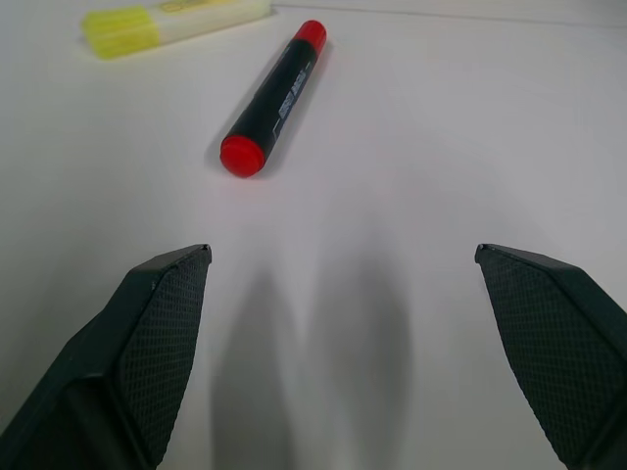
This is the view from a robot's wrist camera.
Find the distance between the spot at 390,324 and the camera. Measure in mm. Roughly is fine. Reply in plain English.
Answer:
The estimated depth of the spot at 390,324 from the camera is 124 mm.
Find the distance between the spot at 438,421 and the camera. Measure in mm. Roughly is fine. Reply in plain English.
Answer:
The estimated depth of the spot at 438,421 from the camera is 107 mm.
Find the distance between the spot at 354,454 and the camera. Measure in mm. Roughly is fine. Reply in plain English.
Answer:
The estimated depth of the spot at 354,454 from the camera is 102 mm.
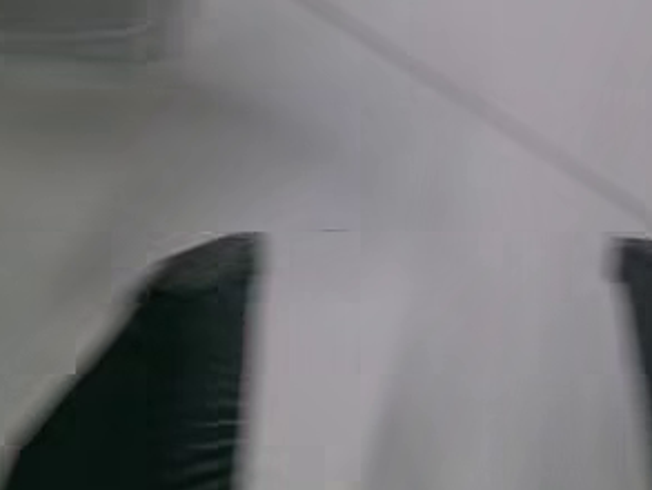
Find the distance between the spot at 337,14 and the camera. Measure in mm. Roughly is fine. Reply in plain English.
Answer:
The estimated depth of the spot at 337,14 from the camera is 247 mm.
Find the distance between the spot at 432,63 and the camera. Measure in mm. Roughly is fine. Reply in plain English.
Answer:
The estimated depth of the spot at 432,63 from the camera is 251 mm.
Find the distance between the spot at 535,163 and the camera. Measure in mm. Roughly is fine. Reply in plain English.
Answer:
The estimated depth of the spot at 535,163 from the camera is 244 mm.
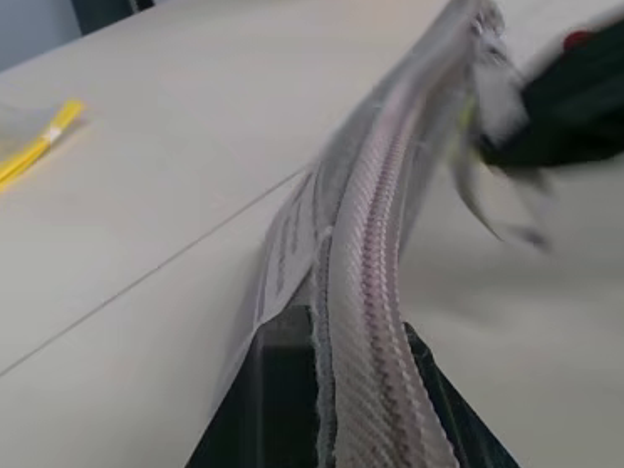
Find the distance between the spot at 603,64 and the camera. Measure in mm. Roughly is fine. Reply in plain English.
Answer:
The estimated depth of the spot at 603,64 from the camera is 157 mm.
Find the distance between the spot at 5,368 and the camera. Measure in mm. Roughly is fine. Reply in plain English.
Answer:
The estimated depth of the spot at 5,368 from the camera is 243 mm.
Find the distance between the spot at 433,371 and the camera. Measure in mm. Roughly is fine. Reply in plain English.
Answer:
The estimated depth of the spot at 433,371 from the camera is 66 mm.
